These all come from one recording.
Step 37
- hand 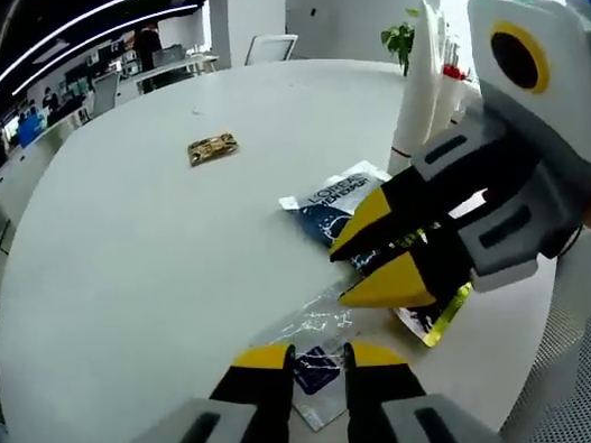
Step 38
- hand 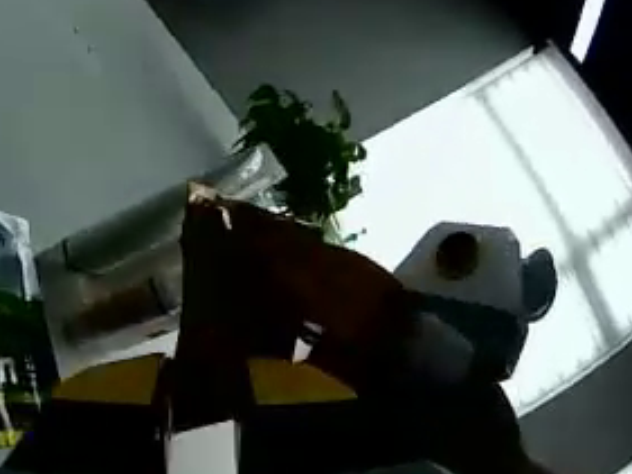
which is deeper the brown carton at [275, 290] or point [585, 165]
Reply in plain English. I think point [585, 165].
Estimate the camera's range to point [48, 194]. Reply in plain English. Roughly 350mm from the viewpoint.
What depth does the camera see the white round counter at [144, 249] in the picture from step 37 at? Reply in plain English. The white round counter at [144, 249] in the picture from step 37 sits about 170mm away.
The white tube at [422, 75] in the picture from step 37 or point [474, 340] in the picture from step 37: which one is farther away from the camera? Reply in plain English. The white tube at [422, 75] in the picture from step 37 lies farther out.
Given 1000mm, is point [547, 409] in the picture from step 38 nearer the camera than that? nope
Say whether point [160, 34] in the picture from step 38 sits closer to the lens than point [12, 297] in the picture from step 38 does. nope
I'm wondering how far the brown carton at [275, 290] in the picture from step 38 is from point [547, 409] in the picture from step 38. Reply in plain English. Approximately 2628mm.
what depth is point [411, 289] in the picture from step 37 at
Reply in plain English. 87mm or so.
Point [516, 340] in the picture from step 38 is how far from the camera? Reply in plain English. Close to 214mm.
